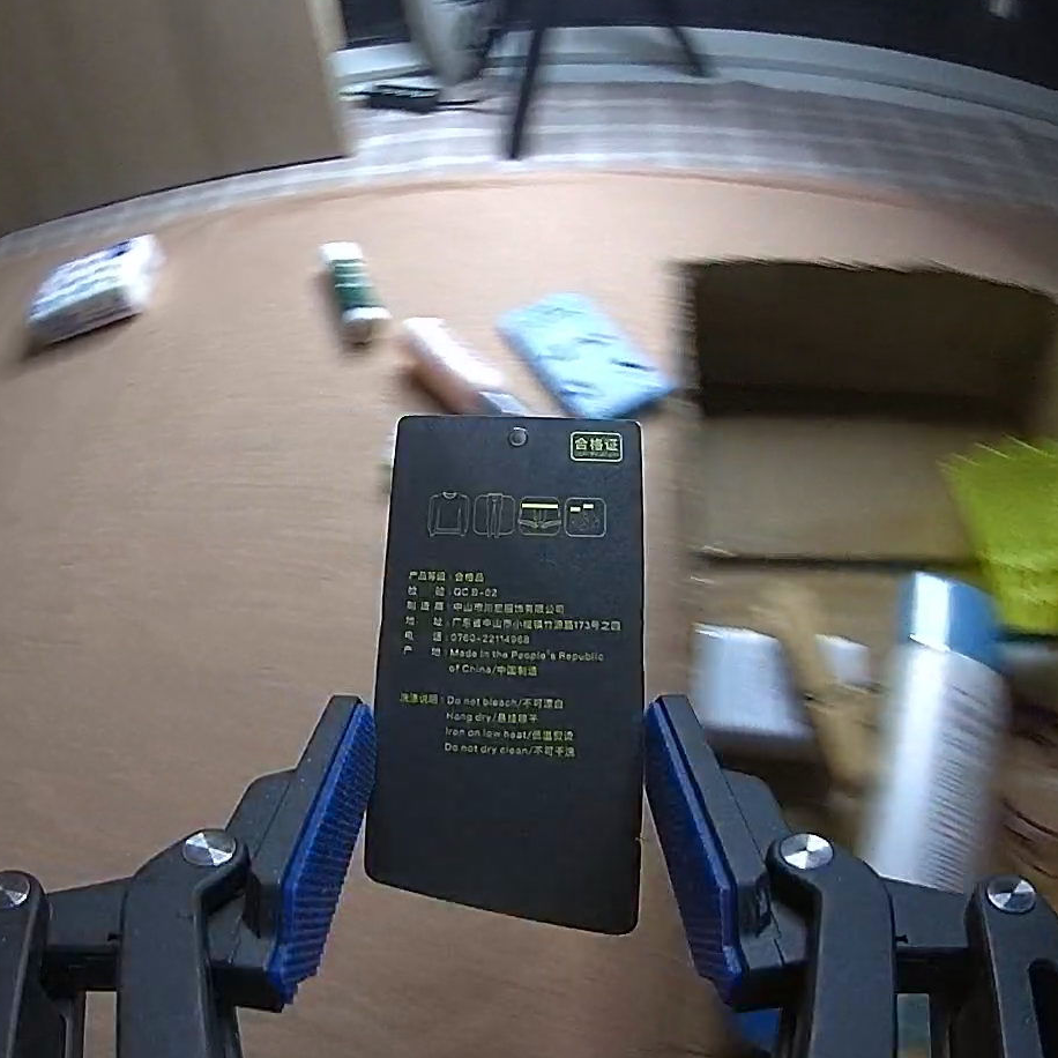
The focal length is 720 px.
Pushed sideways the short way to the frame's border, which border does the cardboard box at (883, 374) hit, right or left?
right

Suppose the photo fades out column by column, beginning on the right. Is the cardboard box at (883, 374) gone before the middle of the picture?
yes

